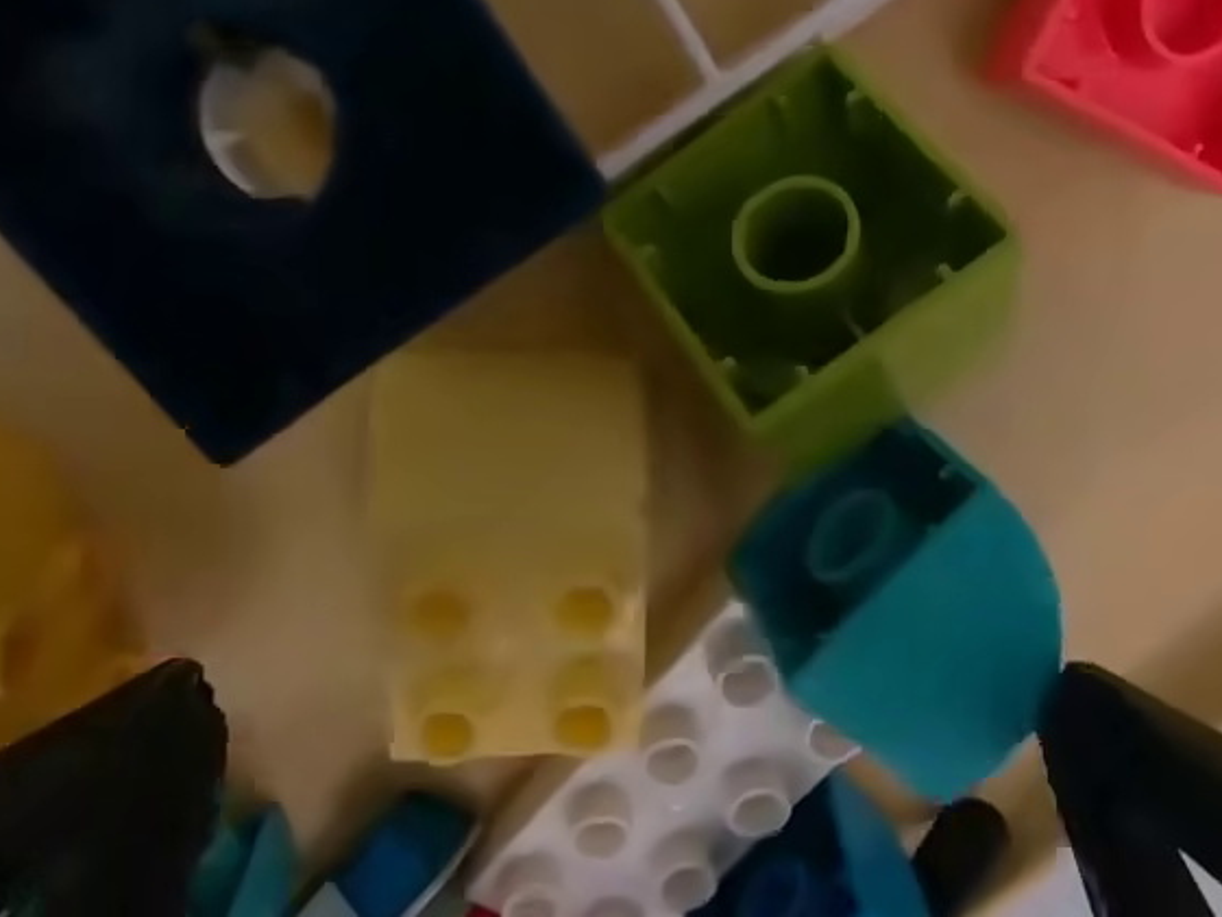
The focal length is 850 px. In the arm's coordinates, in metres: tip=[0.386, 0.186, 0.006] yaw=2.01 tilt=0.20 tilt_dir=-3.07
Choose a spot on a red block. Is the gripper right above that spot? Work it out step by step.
Red block: pixel (1170, 14)
Going straight down, the gripper lands at: (621, 671)
Gap right in the image ~ 0.062 m
Gap up in the image ~ 0.075 m
Image right, in the arm's axes = (cos(yaw), sin(yaw)) = (cos(2.01), sin(2.01)) = (-0.425, 0.905)
Image up, in the arm's axes = (-sin(yaw), cos(yaw)) = (-0.905, -0.425)
Move = gap right * image right + gap up * image up = 0.062 * (-0.425, 0.905) + 0.075 * (-0.905, -0.425) = (-0.094, 0.024) m
Goal = tip + move = (0.386, 0.186) + (-0.094, 0.024) = (0.292, 0.210) m
Distance to move = sqrt((-0.094)**2 + 0.024**2) = 0.097 m
Lined up (within 0.02 m)? 0.097 >= 0.02, so no
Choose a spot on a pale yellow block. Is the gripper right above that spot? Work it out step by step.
Pale yellow block: pixel (510, 549)
Going straight down, the gripper lands at: (621, 671)
Gap right in the image ~ -0.012 m
Gap up in the image ~ 0.016 m
Image right, in the arm's axes = (cos(yaw), sin(yaw)) = (cos(2.01), sin(2.01)) = (-0.425, 0.905)
Image up, in the arm's axes = (-sin(yaw), cos(yaw)) = (-0.905, -0.425)
Move = gap right * image right + gap up * image up = -0.012 * (-0.425, 0.905) + 0.016 * (-0.905, -0.425) = (-0.009, -0.018) m
Goal = tip + move = (0.386, 0.186) + (-0.009, -0.018) = (0.377, 0.168) m
Distance to move = sqrt((-0.009)**2 + (-0.018)**2) = 0.02012 m
Lined up (within 0.02 m)? 0.02012 >= 0.02, so no
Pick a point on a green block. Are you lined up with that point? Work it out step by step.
Green block: pixel (811, 242)
Going straight down, the gripper lands at: (621, 671)
Gap right in the image ~ 0.022 m
Gap up in the image ~ 0.051 m
Image right, in the arm's axes = (cos(yaw), sin(yaw)) = (cos(2.01), sin(2.01)) = (-0.425, 0.905)
Image up, in the arm's axes = (-sin(yaw), cos(yaw)) = (-0.905, -0.425)
Move = gap right * image right + gap up * image up = 0.022 * (-0.425, 0.905) + 0.051 * (-0.905, -0.425) = (-0.056, -0.002) m
Goal = tip + move = (0.386, 0.186) + (-0.056, -0.002) = (0.330, 0.184) m
Distance to move = sqrt((-0.056)**2 + (-0.002)**2) = 0.056 m
Lined up (within 0.02 m)? 0.056 >= 0.02, so no
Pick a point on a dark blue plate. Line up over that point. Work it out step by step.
Dark blue plate: pixel (345, 329)
Going straight down, the gripper lands at: (621, 671)
Gap right in the image ~ -0.020 m
Gap up in the image ~ 0.048 m
Image right, in the arm's axes = (cos(yaw), sin(yaw)) = (cos(2.01), sin(2.01)) = (-0.425, 0.905)
Image up, in the arm's axes = (-sin(yaw), cos(yaw)) = (-0.905, -0.425)
Move = gap right * image right + gap up * image up = -0.020 * (-0.425, 0.905) + 0.048 * (-0.905, -0.425) = (-0.035, -0.039) m
Goal = tip + move = (0.386, 0.186) + (-0.035, -0.039) = (0.351, 0.147) m
Distance to move = sqrt((-0.035)**2 + (-0.039)**2) = 0.052 m
Already lined up (within 0.02 m)? 0.052 >= 0.02, so no
